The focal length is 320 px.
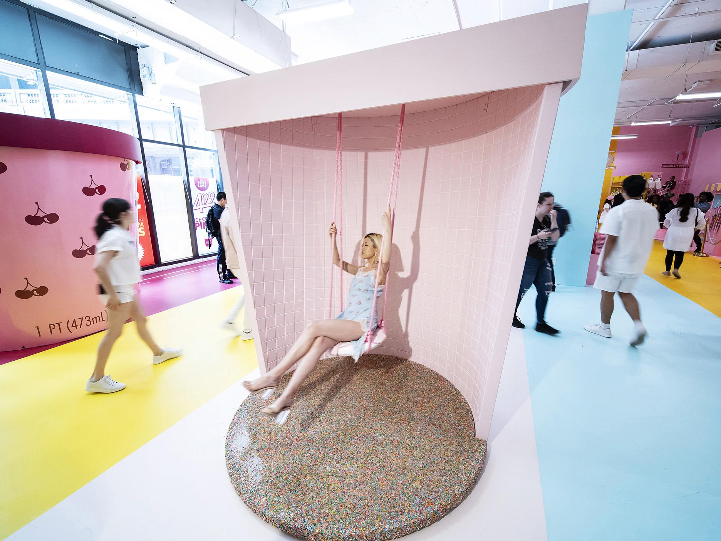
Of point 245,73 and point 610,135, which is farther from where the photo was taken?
point 245,73

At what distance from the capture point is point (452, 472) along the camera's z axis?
1624mm

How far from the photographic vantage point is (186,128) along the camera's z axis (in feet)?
23.4

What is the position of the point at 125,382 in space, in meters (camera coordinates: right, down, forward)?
(-1.96, 0.93, 2.67)

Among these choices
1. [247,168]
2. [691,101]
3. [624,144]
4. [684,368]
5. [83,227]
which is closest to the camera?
[247,168]

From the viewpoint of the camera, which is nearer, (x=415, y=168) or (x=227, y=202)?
(x=227, y=202)

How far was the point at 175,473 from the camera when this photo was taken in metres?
1.76

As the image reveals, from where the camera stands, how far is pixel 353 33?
6.36 meters

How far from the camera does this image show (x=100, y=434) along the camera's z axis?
82.0 inches

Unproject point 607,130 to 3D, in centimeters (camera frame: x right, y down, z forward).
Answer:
(347, -197, 436)

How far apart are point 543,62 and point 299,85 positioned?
115cm

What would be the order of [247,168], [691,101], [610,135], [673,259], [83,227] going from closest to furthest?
[247,168] < [83,227] < [610,135] < [673,259] < [691,101]

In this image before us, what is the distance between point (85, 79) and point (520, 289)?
7249 millimetres

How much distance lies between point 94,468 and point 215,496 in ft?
2.59

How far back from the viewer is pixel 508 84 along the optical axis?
1.35 metres

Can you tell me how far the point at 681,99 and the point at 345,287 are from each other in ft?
36.1

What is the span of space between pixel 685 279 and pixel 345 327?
6.86m

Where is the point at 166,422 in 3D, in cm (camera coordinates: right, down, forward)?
(-132, 103, 218)

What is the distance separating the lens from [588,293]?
15.1 ft

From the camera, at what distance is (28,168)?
2966 millimetres

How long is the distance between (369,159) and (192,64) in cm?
541

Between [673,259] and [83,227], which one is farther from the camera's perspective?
[673,259]

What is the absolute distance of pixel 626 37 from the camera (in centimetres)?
418
